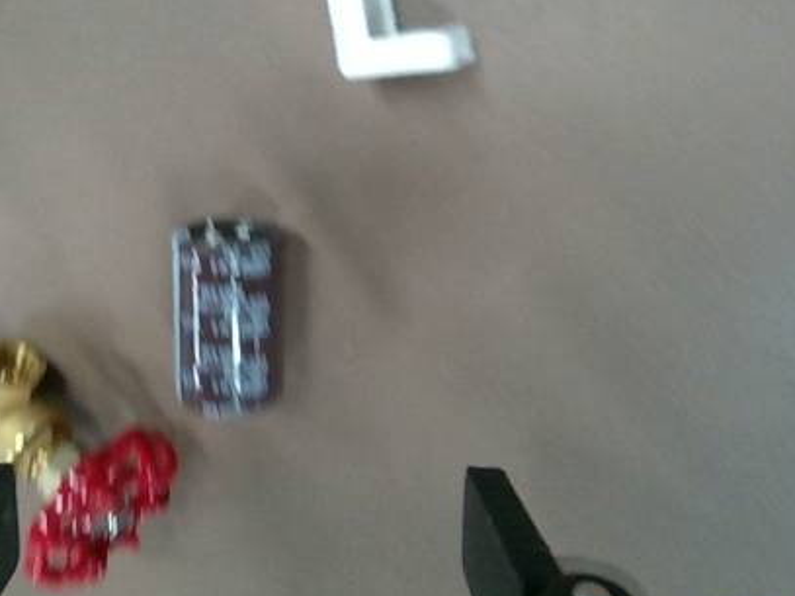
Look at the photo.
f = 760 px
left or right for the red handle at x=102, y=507 Left.
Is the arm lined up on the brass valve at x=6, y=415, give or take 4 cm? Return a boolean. False
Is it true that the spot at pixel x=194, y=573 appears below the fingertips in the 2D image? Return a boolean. True.
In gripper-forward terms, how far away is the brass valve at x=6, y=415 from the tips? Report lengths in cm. 6.3 cm.
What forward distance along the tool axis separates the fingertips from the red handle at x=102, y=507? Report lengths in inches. 1.4 in.
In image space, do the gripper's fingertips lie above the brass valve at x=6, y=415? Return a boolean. False.
